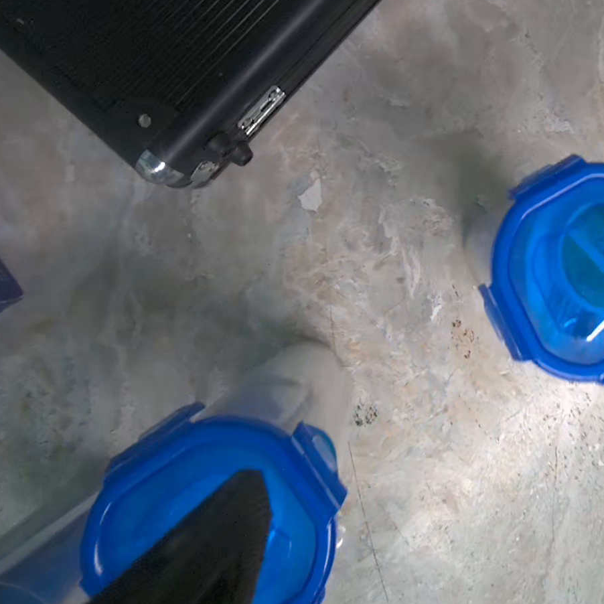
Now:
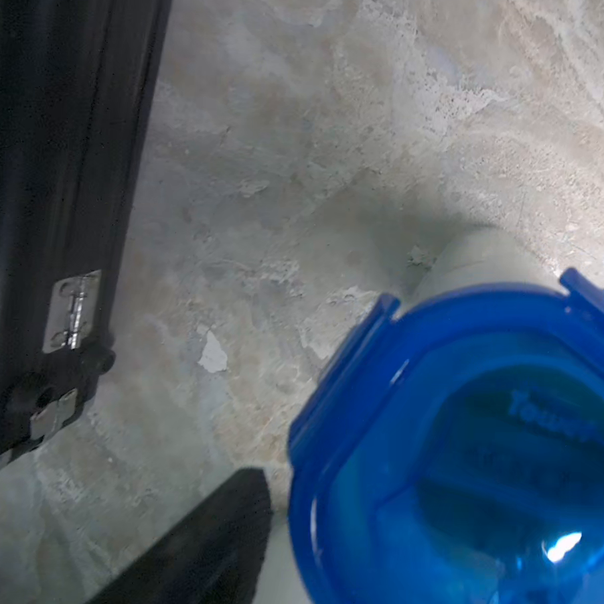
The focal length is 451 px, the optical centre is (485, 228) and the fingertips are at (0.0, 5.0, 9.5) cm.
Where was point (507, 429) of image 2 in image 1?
out of view
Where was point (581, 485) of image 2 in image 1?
out of view
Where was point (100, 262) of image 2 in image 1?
[288, 90]
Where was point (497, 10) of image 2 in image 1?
[591, 81]
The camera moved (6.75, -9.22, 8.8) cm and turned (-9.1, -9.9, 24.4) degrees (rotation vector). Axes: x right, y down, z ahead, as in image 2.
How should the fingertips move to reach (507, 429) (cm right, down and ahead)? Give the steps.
Match in image 1: out of view, so can't triangulate
Estimated depth ≈ 9.3 cm
Right of the camera ≈ 0.5 cm
Down from the camera ≈ 3.9 cm
From the fingertips = (right, down, depth) − fingertips = (0.5, 3.9, 9.3) − (0.0, 5.0, 9.5) = (0.5, -1.1, -0.2) cm
Between the fingers? maybe
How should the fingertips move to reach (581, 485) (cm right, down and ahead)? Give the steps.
Match in image 1: out of view, so can't triangulate
Estimated depth ≈ 9.3 cm
Right of the camera ≈ 2.0 cm
Down from the camera ≈ 4.9 cm
From the fingertips = (right, down, depth) − fingertips = (2.0, 4.9, 9.3) − (0.0, 5.0, 9.5) = (2.0, -0.1, -0.2) cm
Between the fingers? yes
